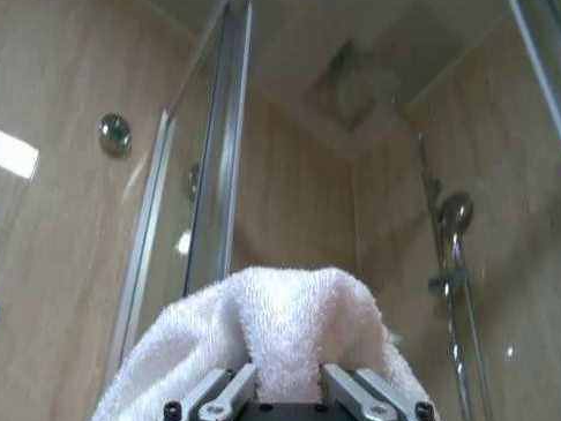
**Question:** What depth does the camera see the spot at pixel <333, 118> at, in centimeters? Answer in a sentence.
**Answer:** The spot at pixel <333, 118> has a depth from the camera of 156.7 cm.

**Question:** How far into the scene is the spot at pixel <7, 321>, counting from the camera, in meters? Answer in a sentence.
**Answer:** Measured from the camera, the spot at pixel <7, 321> is 0.754 m away.

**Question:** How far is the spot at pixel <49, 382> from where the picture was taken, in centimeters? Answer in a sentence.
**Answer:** From where the picture was taken, the spot at pixel <49, 382> is about 75.9 cm away.

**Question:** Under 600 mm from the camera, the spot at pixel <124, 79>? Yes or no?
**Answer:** No.

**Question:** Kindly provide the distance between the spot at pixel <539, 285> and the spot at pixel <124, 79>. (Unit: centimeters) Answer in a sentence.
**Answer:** The 3D distance between the spot at pixel <539, 285> and the spot at pixel <124, 79> comes to 125.1 cm.

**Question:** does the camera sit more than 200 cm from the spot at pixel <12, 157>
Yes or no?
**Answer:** No.

